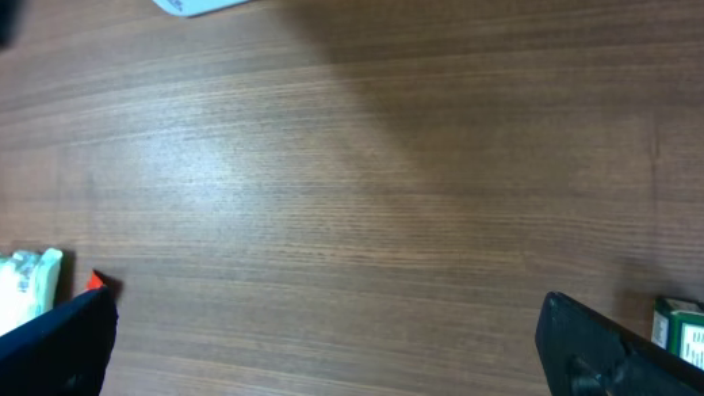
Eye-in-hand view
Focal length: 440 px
Input: How far away along the pointing direction is the green-bordered box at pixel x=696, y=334 from the gripper fingertips?
A) 9.6 cm
B) 6.5 cm
Output: A) 9.6 cm
Input: For alignment with the green-bordered box, is a rightward move of the end effector required?
A) No
B) Yes
Output: B) Yes
